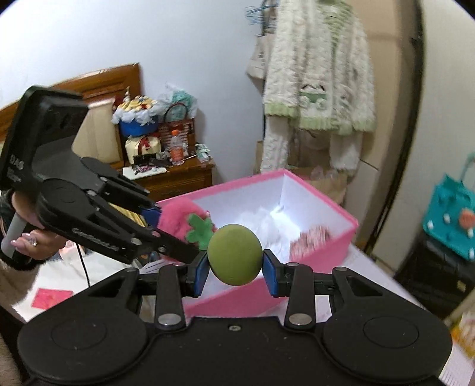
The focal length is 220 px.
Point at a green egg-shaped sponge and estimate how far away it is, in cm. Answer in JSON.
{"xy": [234, 249], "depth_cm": 12.9}
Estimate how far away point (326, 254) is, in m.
0.304
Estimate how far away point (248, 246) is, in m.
0.131
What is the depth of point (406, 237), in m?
0.836
